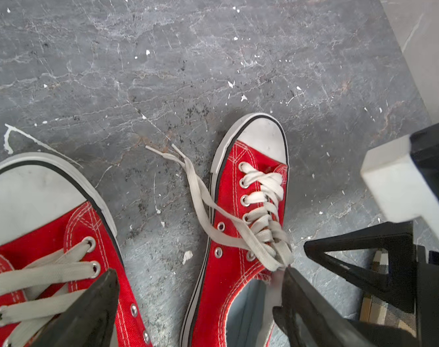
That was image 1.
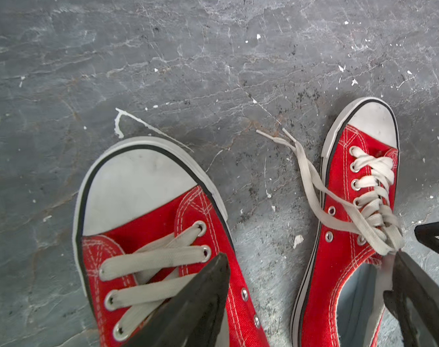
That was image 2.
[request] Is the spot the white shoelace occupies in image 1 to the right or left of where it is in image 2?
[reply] left
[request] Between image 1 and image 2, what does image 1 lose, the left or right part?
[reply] left
